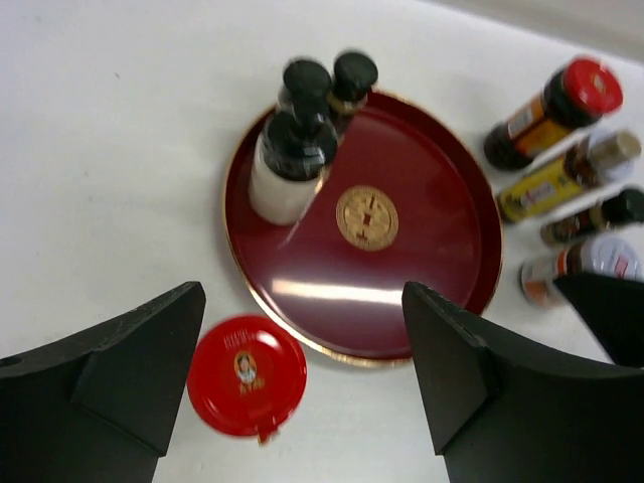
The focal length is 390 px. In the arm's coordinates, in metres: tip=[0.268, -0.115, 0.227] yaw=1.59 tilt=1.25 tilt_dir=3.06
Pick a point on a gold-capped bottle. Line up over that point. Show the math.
Gold-capped bottle: pixel (564, 176)
Going straight down, the gripper lands at: (265, 324)
Offset right in the image: about 0.293 m
Offset up in the image: about 0.160 m
Image right, in the arm's axes = (cos(yaw), sin(yaw)) = (cos(1.59), sin(1.59)) = (-0.019, 1.000)
Image up, in the arm's axes = (-sin(yaw), cos(yaw)) = (-1.000, -0.019)
Move = offset right * image right + offset up * image up = 0.293 * (-0.019, 1.000) + 0.160 * (-1.000, -0.019) = (-0.166, 0.290) m
Target = tip + move = (0.268, -0.115) + (-0.166, 0.290) = (0.102, 0.175) m
Length of the move = sqrt((-0.166)^2 + 0.290^2) = 0.334 m
Lined up before moving (within 0.02 m)? 0.334 >= 0.02, so no
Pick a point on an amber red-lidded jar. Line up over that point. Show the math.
Amber red-lidded jar: pixel (247, 375)
Going straight down, the gripper lands at: (265, 324)
Offset right in the image: about -0.009 m
Offset up in the image: about -0.028 m
Image right, in the arm's axes = (cos(yaw), sin(yaw)) = (cos(1.59), sin(1.59)) = (-0.019, 1.000)
Image up, in the arm's axes = (-sin(yaw), cos(yaw)) = (-1.000, -0.019)
Move = offset right * image right + offset up * image up = -0.009 * (-0.019, 1.000) + (-0.028) * (-1.000, -0.019) = (0.028, -0.008) m
Target = tip + move = (0.268, -0.115) + (0.028, -0.008) = (0.296, -0.123) m
Length of the move = sqrt(0.028^2 + (-0.008)^2) = 0.029 m
Lined up before moving (within 0.02 m)? 0.029 >= 0.02, so no
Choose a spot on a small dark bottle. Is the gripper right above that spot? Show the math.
Small dark bottle: pixel (594, 215)
Going straight down, the gripper lands at: (265, 324)
Offset right in the image: about 0.357 m
Offset up in the image: about 0.138 m
Image right, in the arm's axes = (cos(yaw), sin(yaw)) = (cos(1.59), sin(1.59)) = (-0.019, 1.000)
Image up, in the arm's axes = (-sin(yaw), cos(yaw)) = (-1.000, -0.019)
Move = offset right * image right + offset up * image up = 0.357 * (-0.019, 1.000) + 0.138 * (-1.000, -0.019) = (-0.145, 0.354) m
Target = tip + move = (0.268, -0.115) + (-0.145, 0.354) = (0.123, 0.239) m
Length of the move = sqrt((-0.145)^2 + 0.354^2) = 0.383 m
Lined up (within 0.02 m)? 0.383 >= 0.02, so no
